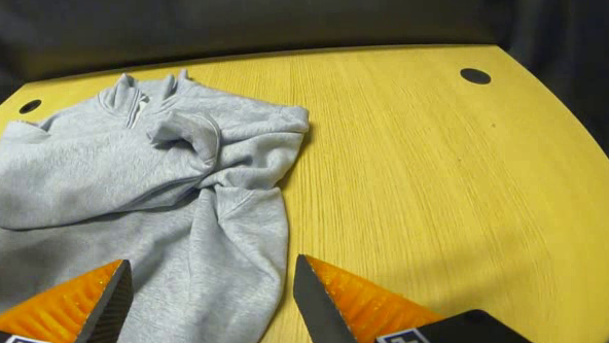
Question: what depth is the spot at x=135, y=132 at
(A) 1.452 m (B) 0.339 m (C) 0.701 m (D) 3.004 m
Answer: B

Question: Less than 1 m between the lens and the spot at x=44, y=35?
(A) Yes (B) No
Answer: A

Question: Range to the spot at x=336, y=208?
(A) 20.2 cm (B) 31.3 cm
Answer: B

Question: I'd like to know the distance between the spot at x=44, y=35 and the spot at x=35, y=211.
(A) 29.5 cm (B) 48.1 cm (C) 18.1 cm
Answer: B

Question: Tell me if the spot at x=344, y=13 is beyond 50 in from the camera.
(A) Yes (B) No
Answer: B

